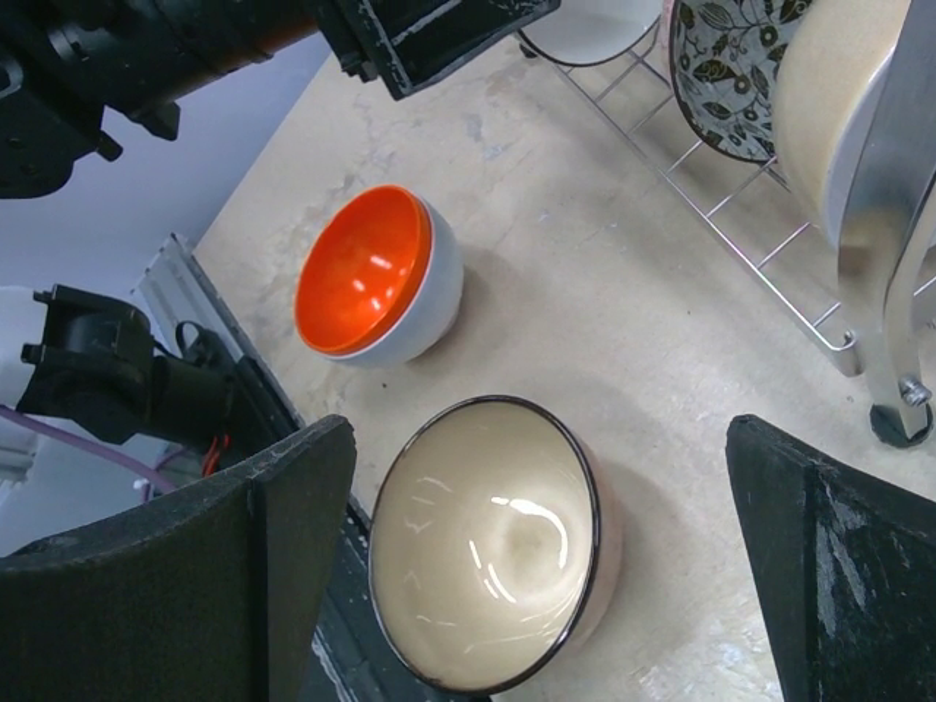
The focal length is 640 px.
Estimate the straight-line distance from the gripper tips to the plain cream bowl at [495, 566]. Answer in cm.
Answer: About 21.9 centimeters.
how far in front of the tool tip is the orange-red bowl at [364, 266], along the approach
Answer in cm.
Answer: About 23.0 centimeters.
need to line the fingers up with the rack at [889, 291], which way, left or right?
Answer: Right.
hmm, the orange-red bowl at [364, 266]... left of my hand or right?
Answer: Left.
